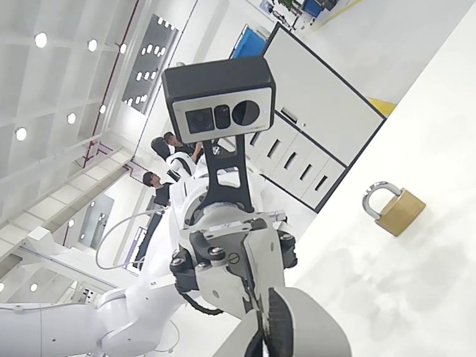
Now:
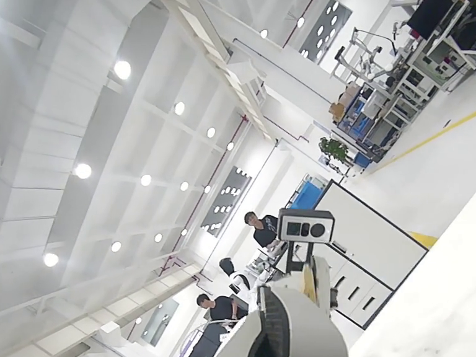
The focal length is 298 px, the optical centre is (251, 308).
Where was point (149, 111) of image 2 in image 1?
out of view
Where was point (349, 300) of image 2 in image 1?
[301, 180]
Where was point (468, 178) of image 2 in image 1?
[430, 30]
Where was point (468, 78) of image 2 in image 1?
out of view
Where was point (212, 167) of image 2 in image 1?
[126, 16]
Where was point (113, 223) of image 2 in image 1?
[10, 103]
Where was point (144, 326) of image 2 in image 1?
[79, 228]
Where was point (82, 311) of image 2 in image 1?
[1, 218]
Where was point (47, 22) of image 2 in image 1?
out of view
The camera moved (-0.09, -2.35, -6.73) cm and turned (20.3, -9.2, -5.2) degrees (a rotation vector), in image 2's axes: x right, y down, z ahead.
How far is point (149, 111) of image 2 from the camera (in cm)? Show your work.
Match in image 1: out of view, so can't triangulate
Depth ≈ 385.7 cm
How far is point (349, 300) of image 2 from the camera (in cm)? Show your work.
Match in image 1: (301, 180)
Lens distortion: small
With the camera's turn undone = (301, 180) rotated by (-20.3, 9.2, 5.2) degrees = (353, 297)
Shift in x = 353 - 349 = 4 px, too small to triangulate
Depth ≈ 190.9 cm
